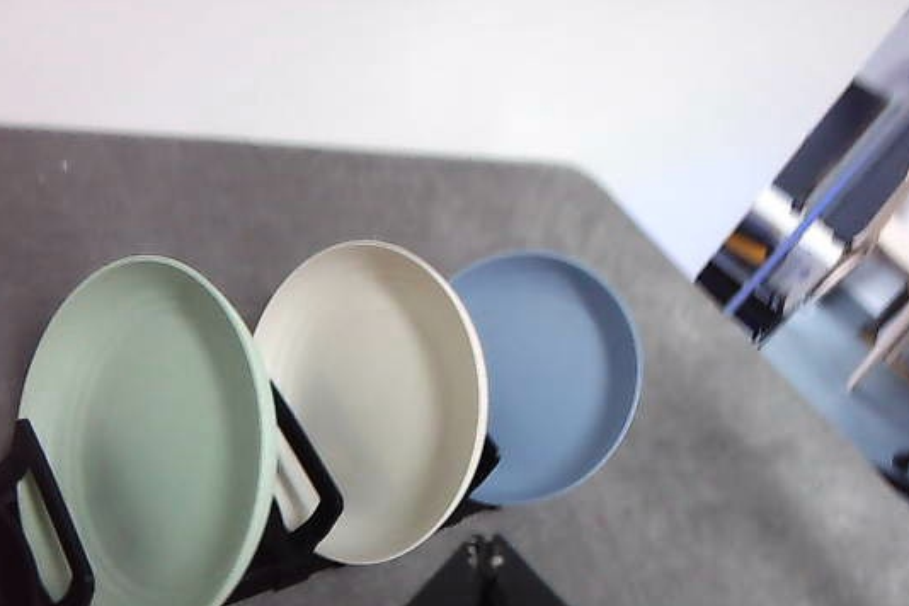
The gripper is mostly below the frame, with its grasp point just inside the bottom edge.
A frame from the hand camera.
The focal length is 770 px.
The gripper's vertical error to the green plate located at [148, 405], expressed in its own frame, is 3.0 inches down.
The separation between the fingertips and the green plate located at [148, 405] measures 13.7 inches.
